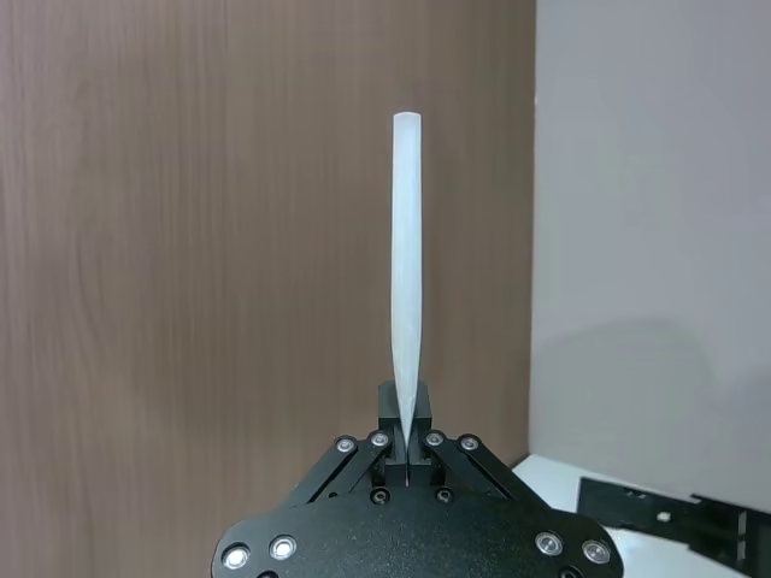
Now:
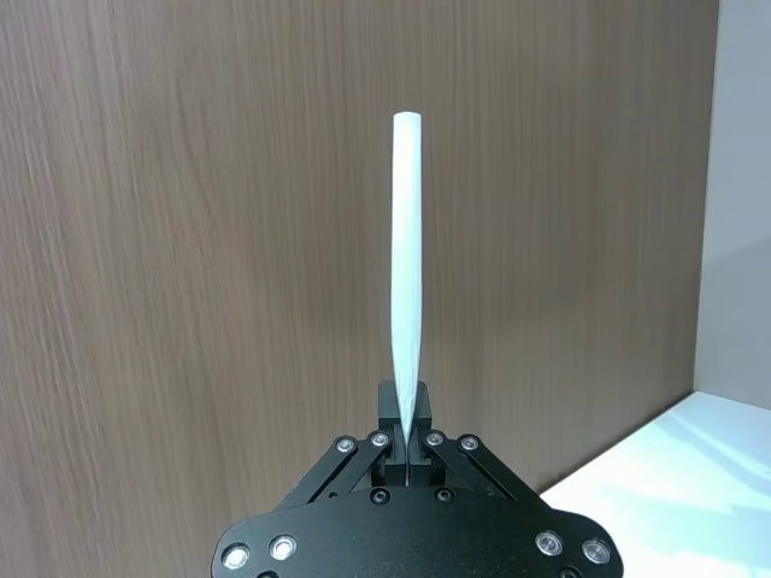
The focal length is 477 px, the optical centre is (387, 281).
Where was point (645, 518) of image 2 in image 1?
hidden
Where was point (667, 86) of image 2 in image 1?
[497, 226]
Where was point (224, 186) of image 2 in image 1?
[119, 326]
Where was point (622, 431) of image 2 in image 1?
hidden
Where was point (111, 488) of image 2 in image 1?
out of view
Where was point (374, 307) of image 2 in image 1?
[242, 421]
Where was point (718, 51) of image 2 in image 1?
[534, 203]
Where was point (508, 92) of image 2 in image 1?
[368, 237]
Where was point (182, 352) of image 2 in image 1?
[62, 474]
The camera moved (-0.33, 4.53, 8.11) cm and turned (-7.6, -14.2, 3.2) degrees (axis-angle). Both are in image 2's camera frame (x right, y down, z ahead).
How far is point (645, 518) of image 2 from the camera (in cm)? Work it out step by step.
In image 1: hidden, so can't triangulate
Estimated depth ~ 45.3 cm
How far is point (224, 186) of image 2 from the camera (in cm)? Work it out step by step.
In image 1: (119, 326)
Lens distortion: small
Without the rotation = (119, 326) rotated by (7.6, 14.2, -3.2) degrees = (260, 271)
Shift in y = 271 - 186 = 85 px
Pixels from centre = 271 - 281 = -10 px
Depth = (focal length * move down - pixels from centre * move ahead) / shift = (477 * 4.53 - (-10) * 8.11) / 85 = (2160.81 - (-81.1)) / 85 = 2241.91 / 85 = 26.4 cm
